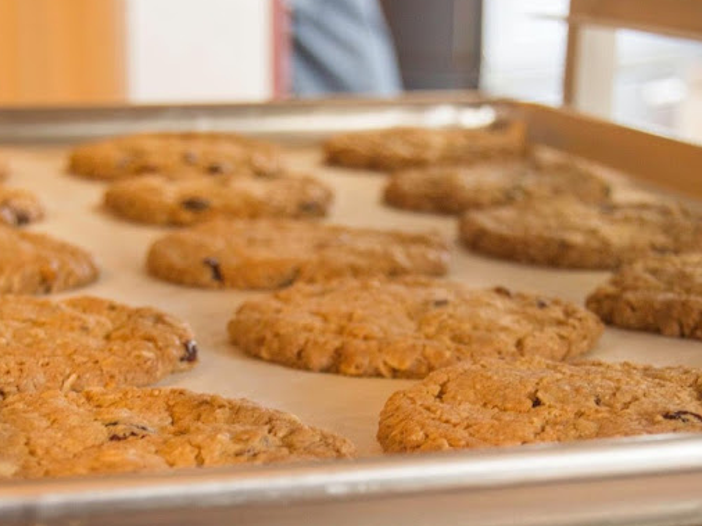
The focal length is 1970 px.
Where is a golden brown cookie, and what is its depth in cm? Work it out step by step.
Location: (405, 326)
Edge pixels: (228, 326), (600, 326)
Apparent size = 600 - 228 = 372 px
Physical size ~ 10.3 cm
Depth = focal length * physical size / apparent size = 1970 * 10.3 / 372 = 54.5 cm
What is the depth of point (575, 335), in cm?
54.3
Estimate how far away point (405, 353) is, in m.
0.53
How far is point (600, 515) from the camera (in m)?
0.37
